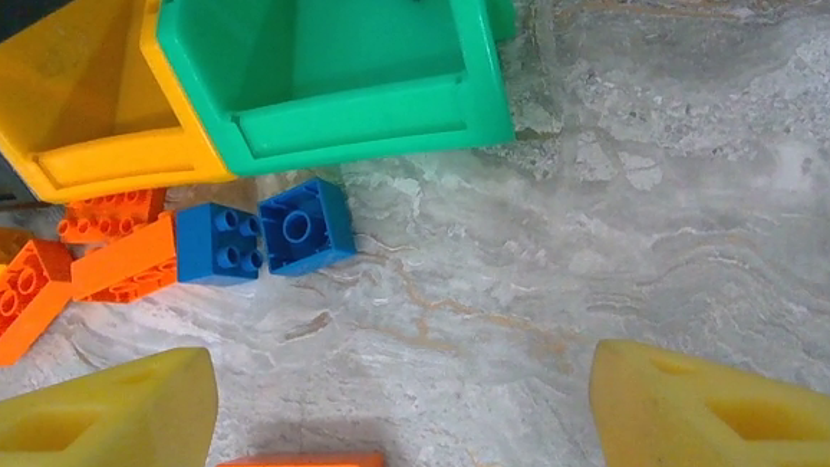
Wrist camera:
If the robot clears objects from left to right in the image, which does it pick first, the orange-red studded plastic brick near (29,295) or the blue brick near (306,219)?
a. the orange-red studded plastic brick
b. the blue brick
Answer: a. the orange-red studded plastic brick
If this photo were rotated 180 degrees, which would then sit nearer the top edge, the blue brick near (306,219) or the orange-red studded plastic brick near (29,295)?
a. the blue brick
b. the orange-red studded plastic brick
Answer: b. the orange-red studded plastic brick
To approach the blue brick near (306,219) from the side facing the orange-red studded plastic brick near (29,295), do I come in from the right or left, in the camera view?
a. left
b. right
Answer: a. left
